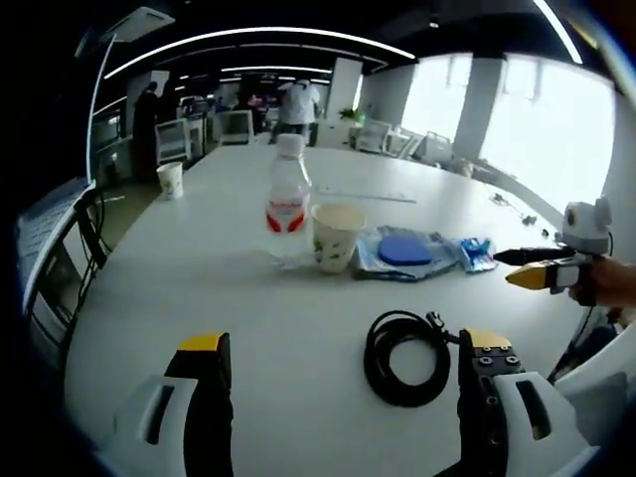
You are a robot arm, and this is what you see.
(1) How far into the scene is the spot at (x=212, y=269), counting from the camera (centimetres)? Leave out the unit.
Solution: 26.3
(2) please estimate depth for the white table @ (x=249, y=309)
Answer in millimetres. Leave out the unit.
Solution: 227
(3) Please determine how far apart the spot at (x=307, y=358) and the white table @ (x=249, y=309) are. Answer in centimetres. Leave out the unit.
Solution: 9.0
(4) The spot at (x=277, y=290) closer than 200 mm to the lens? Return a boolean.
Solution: False
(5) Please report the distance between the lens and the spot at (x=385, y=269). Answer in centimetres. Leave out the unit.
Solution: 30.7
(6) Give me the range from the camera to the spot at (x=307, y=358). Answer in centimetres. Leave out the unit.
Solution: 19.4
